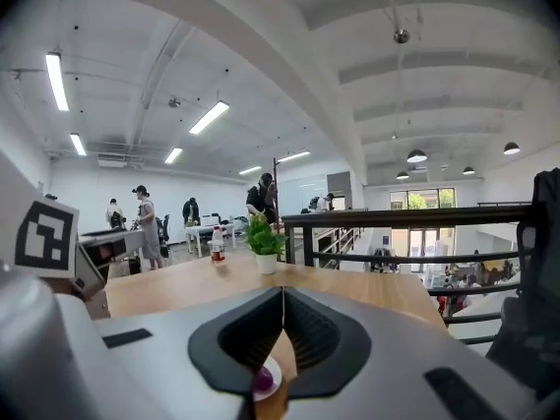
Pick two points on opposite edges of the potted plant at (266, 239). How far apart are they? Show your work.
Physical size ≈ 21.9 cm
Endpoints: (256, 216), (276, 262)
Size in pixels = √((276 − 256)² + (262 − 216)²) = 50 px
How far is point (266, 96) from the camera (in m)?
2.714
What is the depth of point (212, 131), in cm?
372.6
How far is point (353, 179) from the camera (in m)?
4.516
